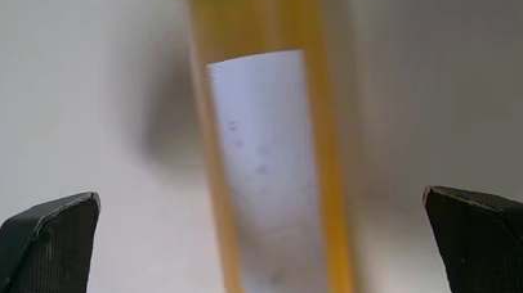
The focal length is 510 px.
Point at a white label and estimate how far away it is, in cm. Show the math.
Pixel: (259, 89)
Opposite edges: (232, 203), (318, 191)
Size in the image = √((318 − 232)² + (203 − 191)²) = 87 px
Actual size ≈ 1.7 cm
Distance = focal length × actual size ÷ size in the image = 510 × 1.7 ÷ 87 = 10.0 cm
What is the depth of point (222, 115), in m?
0.10
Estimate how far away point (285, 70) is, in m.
0.10
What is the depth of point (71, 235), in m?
0.09
